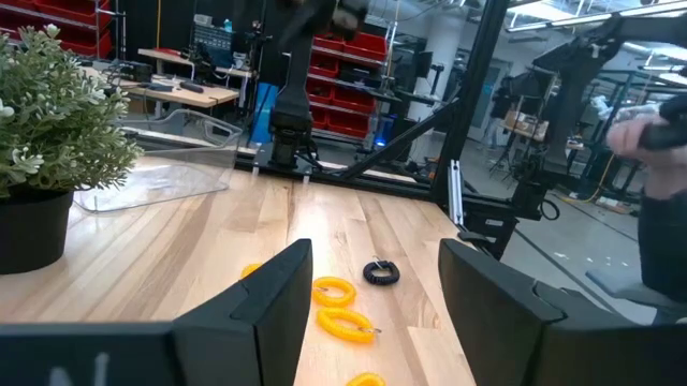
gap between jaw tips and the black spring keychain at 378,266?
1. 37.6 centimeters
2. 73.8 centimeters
1
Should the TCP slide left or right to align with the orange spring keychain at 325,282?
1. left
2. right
1
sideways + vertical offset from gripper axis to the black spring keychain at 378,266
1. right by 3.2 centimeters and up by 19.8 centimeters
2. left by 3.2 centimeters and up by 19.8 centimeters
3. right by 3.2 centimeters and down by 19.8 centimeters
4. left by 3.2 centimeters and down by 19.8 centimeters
3
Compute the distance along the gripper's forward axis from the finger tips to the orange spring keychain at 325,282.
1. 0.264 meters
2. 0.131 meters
1
